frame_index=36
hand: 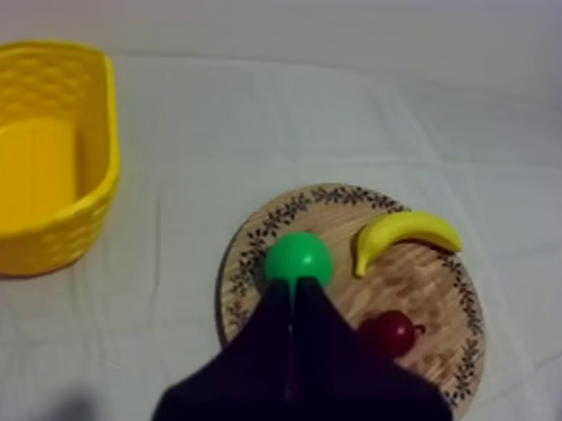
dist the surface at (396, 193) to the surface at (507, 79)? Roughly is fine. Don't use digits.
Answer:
fifty-two centimetres
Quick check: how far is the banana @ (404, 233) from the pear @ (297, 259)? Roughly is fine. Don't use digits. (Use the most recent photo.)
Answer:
seventeen centimetres
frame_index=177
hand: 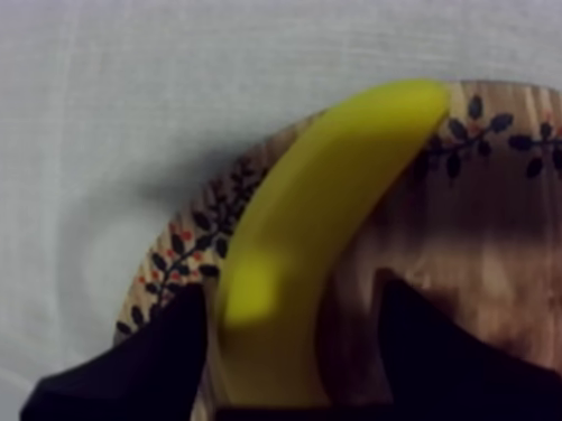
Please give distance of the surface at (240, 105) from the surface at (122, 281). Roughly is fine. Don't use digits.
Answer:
ten centimetres
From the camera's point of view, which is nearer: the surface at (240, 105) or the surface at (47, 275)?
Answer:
the surface at (240, 105)
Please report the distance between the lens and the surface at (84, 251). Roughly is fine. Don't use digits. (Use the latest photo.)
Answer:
twenty centimetres
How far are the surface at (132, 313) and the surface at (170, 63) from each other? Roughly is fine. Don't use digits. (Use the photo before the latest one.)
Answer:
forty-one centimetres
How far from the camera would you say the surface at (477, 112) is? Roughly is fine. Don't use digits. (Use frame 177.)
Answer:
fourteen centimetres
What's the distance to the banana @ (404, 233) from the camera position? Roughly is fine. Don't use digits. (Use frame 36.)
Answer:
fifty-one centimetres
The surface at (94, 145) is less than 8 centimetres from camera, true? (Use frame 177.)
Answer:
no
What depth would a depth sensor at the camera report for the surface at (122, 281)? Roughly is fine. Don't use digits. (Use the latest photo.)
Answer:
twenty centimetres
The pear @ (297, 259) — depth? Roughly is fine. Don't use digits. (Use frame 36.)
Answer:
forty-one centimetres
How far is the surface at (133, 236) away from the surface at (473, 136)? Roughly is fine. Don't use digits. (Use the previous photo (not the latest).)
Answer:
sixty-four centimetres
